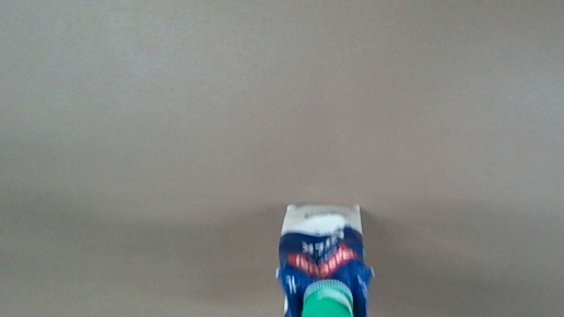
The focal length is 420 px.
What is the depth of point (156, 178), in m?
0.433
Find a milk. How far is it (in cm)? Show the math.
Location: (326, 290)
Edge pixels: (284, 296), (368, 295)
Size in the image = √((368 − 284)² + (296 − 295)²) = 84 px
Real size ≈ 5.1 cm
Distance from the camera = focal length × real size ÷ size in the image = 420 × 5.1 ÷ 84 = 25.5 cm
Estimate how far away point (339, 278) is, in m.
0.267
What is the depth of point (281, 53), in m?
0.413
